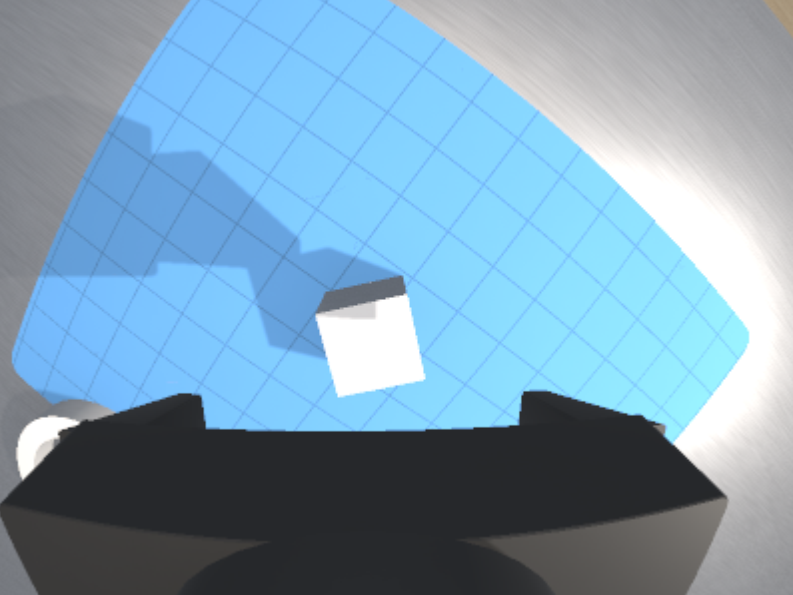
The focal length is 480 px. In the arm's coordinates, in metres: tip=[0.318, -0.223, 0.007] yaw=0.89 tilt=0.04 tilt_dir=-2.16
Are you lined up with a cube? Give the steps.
Cube: at (370, 336)
Spot straight below the gripper: (366, 347)
Offset right in the picture ~ 0.001 m
Offset up in the picture ~ 0.005 m
Picture right, in the arm's axes = (cos(yaw), sin(yaw)) = (cos(0.89), sin(0.89)) = (0.629, 0.777)
Picture up, in the arm's axes = (-sin(yaw), cos(yaw)) = (-0.777, 0.629)
Move = offset right * picture right + offset up * picture up = 0.001 * (0.629, 0.777) + 0.005 * (-0.777, 0.629) = (-0.003, 0.004) m
Target = tip + move = (0.318, -0.223) + (-0.003, 0.004) = (0.315, -0.219) m
Distance to move = sqrt((-0.003)**2 + 0.004**2) = 0.005 m
Lined up (within 0.02 m)? 0.005 < 0.02, so yes
